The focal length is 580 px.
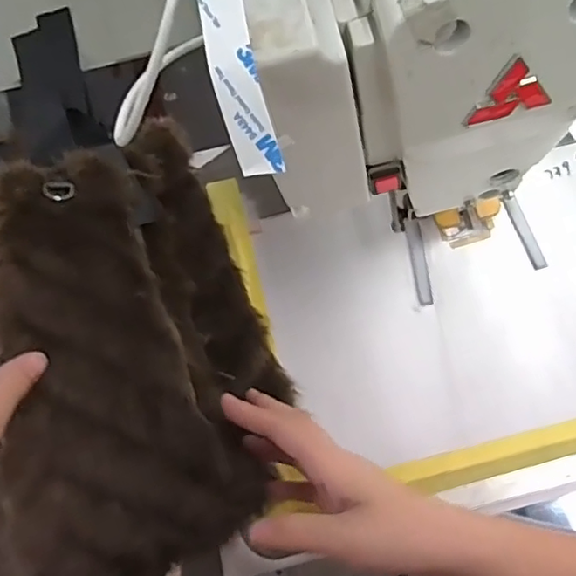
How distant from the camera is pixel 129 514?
0.35 m

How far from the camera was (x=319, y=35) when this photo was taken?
0.20 metres

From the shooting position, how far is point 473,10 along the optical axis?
18.9 cm

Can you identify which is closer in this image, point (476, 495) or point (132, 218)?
point (476, 495)

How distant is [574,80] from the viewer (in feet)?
0.74

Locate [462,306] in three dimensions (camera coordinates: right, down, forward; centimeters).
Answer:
(12.7, 1.4, 40.7)

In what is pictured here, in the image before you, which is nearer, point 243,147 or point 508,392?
point 243,147

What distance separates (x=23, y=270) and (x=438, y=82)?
286 millimetres

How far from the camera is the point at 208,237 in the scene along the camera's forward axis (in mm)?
450

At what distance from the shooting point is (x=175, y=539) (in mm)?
352

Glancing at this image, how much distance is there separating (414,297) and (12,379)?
252 millimetres

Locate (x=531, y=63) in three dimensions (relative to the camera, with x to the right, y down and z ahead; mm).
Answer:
(94, -86, 214)

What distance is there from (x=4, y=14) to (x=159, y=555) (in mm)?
488

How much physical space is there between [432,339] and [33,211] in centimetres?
27.6

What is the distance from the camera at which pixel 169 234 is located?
0.45 meters

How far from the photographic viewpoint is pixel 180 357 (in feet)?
1.24

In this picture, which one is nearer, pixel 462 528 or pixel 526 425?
pixel 462 528

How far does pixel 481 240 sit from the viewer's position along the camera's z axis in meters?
0.42

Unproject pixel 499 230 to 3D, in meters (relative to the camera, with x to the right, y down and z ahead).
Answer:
(0.160, -0.042, 0.418)

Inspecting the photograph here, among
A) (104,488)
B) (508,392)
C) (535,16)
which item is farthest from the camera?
(508,392)

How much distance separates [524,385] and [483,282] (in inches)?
3.11

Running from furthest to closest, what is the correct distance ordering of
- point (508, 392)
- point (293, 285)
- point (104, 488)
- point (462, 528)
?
1. point (293, 285)
2. point (508, 392)
3. point (104, 488)
4. point (462, 528)

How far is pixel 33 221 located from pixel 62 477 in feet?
0.53
